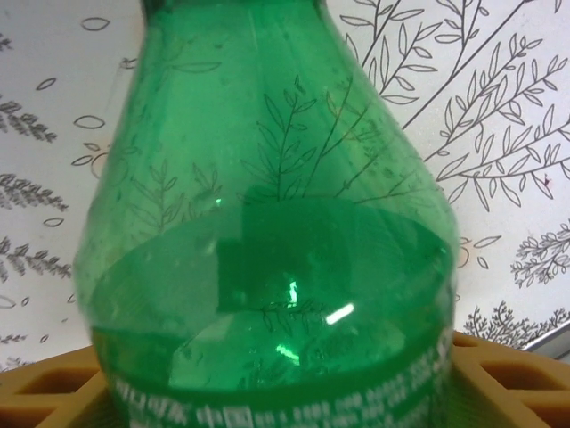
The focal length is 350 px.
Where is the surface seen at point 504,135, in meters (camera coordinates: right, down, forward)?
(0.058, -0.020, 0.090)

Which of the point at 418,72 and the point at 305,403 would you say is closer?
the point at 305,403

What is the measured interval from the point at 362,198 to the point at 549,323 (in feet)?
0.260

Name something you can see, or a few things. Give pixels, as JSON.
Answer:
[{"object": "green bottle", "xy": [267, 223]}]

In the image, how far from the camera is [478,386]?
62 mm

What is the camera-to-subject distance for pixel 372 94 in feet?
0.279

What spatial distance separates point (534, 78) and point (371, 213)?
0.169 feet

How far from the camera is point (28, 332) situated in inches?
4.12

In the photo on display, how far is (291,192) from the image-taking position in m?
0.088

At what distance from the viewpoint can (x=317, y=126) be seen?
8.6 centimetres

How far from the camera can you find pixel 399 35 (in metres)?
0.081

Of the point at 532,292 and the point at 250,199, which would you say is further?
the point at 532,292

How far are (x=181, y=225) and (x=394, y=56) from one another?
0.065 meters

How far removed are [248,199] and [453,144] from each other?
0.055m

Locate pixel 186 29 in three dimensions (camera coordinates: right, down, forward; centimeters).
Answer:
(-2.2, -4.2, 7.9)

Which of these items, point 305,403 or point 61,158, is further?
point 61,158

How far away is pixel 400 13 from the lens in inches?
3.12

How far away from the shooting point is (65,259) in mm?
97
